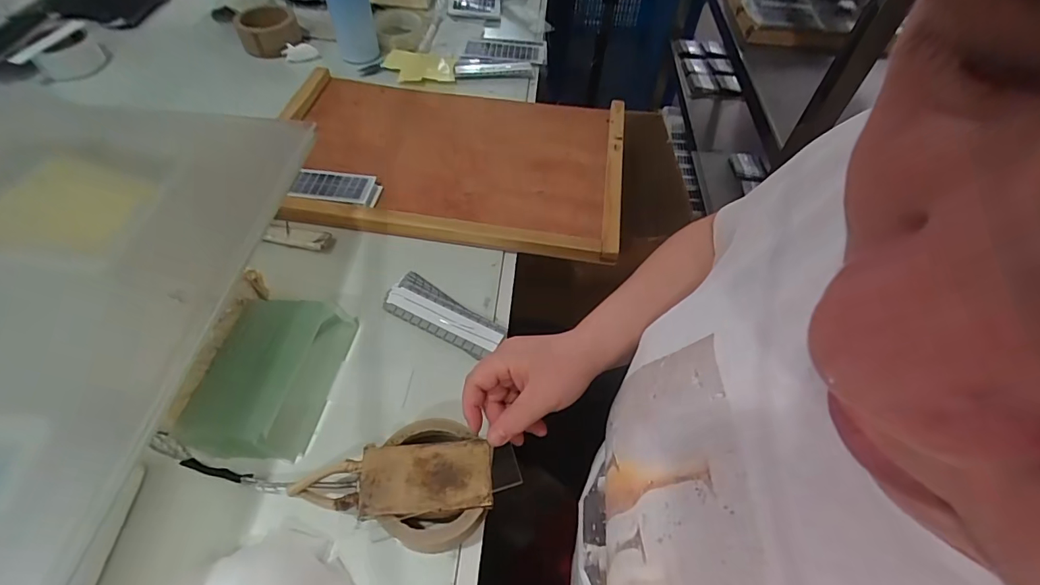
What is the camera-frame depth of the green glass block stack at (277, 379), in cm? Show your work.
Edge pixels: (297, 300), (229, 458)
Real span across the view ≈ 15.8 cm
Apparent span = √((297 - 229)² + (458 - 300)²) = 172 px
Focal length ≈ 470 px
Distance from the camera = focal length × real span / apparent span = 470 × 15.8 / 172 = 43.2 cm
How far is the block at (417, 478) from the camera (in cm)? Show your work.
Edge pixels: (358, 485), (491, 474)
Real span across the view ≈ 10.4 cm
Apparent span = √((491 - 358)² + (485 - 474)²) = 133 px
Distance from the camera = focal length × real span / apparent span = 470 × 10.4 / 133 = 36.8 cm
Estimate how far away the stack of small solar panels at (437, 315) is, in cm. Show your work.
Edge pixels: (392, 286), (494, 350)
Real span across the view ≈ 12.8 cm
Apparent span = √((494 - 392)² + (350 - 286)²) = 120 px
Distance from the camera = focal length × real span / apparent span = 470 × 12.8 / 120 = 50.1 cm
